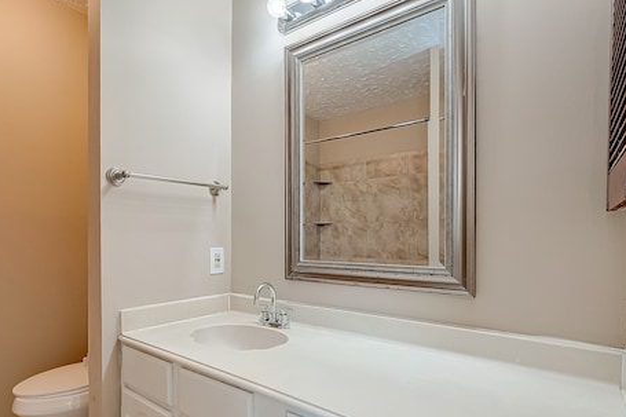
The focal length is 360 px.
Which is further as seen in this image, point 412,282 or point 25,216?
point 25,216

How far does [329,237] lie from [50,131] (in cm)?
171

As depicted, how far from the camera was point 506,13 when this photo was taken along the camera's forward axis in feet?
3.75

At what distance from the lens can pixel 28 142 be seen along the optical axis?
1.91m

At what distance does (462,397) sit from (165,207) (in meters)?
1.29

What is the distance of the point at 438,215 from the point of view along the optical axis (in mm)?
1210

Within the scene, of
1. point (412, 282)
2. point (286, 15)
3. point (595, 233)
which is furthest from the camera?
point (286, 15)

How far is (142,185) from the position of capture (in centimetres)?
145

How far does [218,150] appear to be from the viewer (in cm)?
177

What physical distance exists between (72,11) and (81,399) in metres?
2.14

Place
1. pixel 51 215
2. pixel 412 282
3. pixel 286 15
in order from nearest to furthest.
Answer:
pixel 412 282
pixel 286 15
pixel 51 215

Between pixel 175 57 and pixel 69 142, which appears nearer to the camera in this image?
pixel 175 57

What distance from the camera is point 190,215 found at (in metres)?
1.62

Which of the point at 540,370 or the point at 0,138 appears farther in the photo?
the point at 0,138

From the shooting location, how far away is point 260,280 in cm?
166

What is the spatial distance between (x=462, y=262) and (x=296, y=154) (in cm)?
80

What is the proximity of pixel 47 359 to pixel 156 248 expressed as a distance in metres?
1.17

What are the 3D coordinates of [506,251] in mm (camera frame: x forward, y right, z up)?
(1080, 570, -131)

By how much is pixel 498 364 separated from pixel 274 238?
3.23ft

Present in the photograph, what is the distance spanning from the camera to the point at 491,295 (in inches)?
43.0

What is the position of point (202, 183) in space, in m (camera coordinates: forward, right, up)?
(1.64, -0.51, 0.11)

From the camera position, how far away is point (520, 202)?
107cm

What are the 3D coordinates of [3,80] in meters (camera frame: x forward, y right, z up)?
(1.84, -1.59, 0.65)
